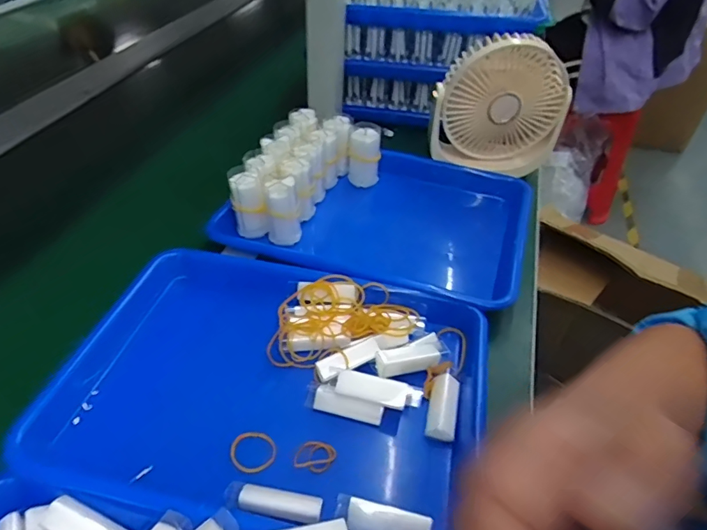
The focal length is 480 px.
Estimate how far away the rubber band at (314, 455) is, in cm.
35.6
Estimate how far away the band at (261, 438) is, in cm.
36.1
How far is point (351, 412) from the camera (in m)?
0.369
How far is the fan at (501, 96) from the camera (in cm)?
58.7
